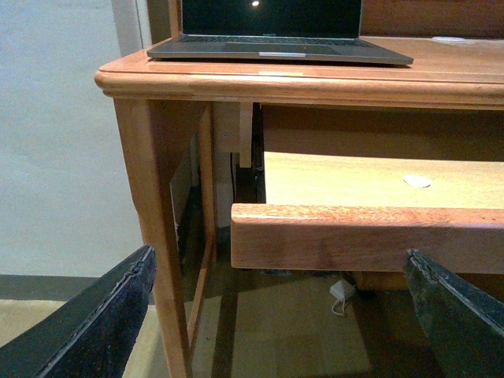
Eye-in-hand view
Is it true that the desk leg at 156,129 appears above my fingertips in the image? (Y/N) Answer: Y.
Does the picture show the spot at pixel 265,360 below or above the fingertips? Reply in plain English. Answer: In the picture, the spot at pixel 265,360 is below the fingertips.
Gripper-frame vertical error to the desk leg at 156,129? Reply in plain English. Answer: The gripper's vertical error to the desk leg at 156,129, expressed in its own frame, is 43 mm down.
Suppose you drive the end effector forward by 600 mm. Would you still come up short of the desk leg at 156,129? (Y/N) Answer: N
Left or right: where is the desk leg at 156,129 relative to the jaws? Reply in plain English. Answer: In the photo, the desk leg at 156,129 is found to the left of the gripper.
